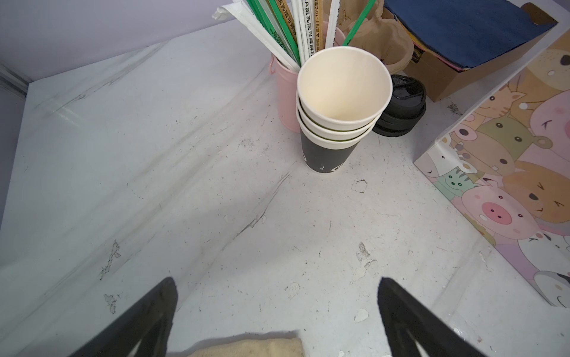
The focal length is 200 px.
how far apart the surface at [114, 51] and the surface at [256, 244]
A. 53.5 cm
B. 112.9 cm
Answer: A. 53.5 cm
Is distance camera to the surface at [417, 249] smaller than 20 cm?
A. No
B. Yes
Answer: A. No
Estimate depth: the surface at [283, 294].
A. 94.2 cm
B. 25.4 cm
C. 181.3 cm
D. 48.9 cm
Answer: B. 25.4 cm
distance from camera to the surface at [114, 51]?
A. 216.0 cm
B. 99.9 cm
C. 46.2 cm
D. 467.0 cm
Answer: C. 46.2 cm
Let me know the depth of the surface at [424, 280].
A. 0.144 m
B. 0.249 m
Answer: B. 0.249 m
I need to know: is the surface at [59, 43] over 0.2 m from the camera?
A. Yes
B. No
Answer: A. Yes
